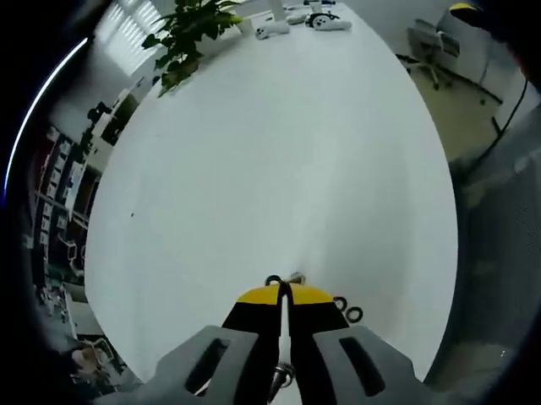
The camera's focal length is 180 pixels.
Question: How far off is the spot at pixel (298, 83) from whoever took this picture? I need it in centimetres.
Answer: 28.5

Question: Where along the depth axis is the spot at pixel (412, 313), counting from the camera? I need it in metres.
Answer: 0.131

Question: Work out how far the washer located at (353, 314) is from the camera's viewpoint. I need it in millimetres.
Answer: 154

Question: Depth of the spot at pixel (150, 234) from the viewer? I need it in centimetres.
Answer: 27.3

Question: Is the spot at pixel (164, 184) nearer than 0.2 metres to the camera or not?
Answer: nope

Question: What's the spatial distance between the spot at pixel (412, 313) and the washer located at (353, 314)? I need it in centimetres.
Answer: 7.2

